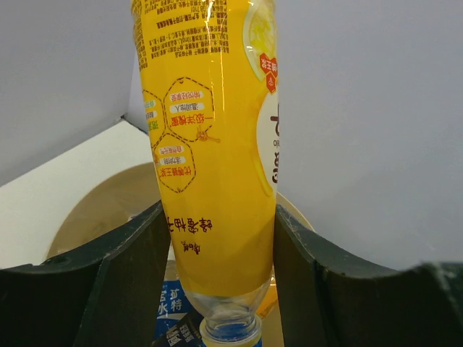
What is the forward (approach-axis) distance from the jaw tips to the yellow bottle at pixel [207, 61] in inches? Around 0.4 inches to go.
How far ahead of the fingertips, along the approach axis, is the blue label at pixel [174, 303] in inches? The blue label at pixel [174, 303] is 0.5 inches ahead.
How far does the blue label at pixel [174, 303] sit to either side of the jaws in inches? Roughly 2.3 inches to the left.
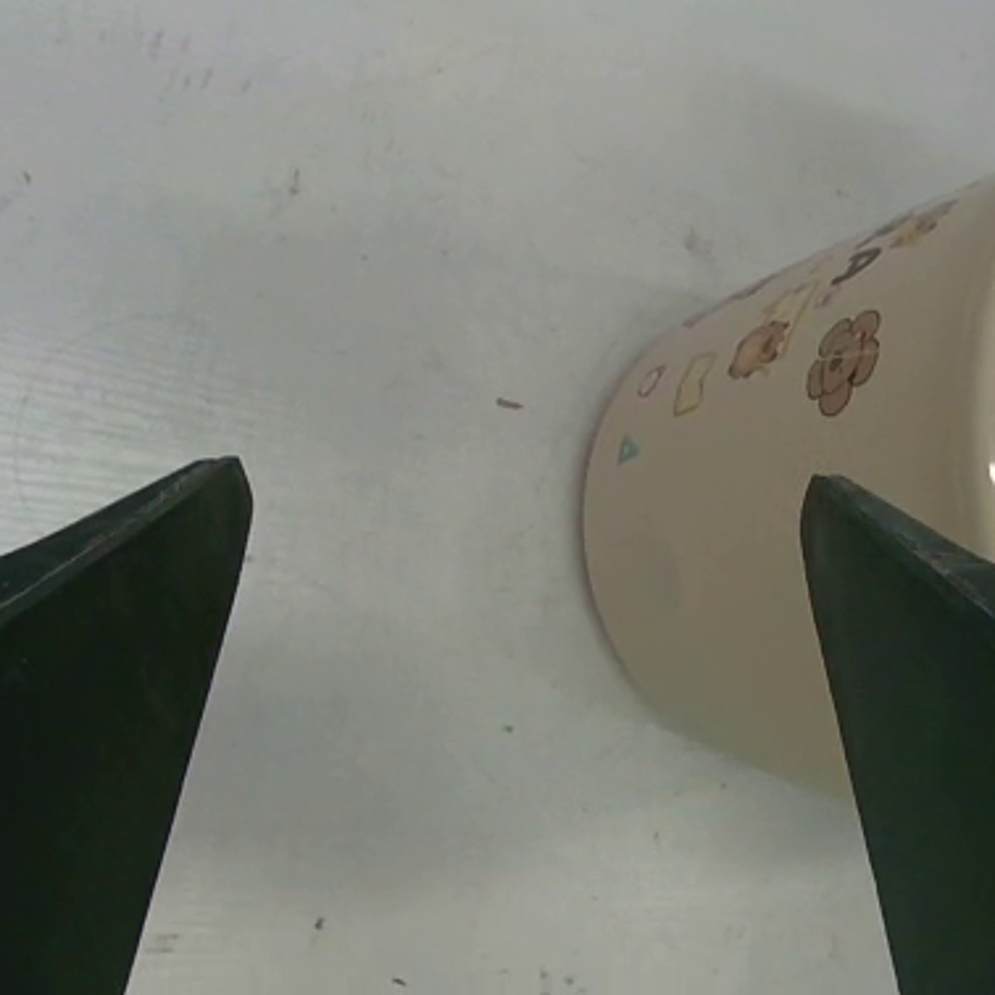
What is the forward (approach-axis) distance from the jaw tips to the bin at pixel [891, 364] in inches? Around 3.8 inches to go.
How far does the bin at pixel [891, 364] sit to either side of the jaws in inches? Roughly 3.7 inches to the right.
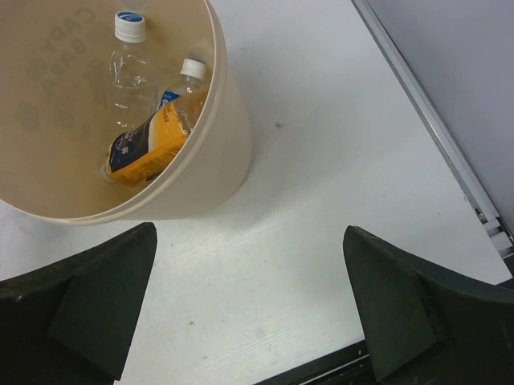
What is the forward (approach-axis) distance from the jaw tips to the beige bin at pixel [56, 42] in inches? Around 9.7 inches to go.
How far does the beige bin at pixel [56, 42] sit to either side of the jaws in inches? Roughly 8.0 inches to the left.
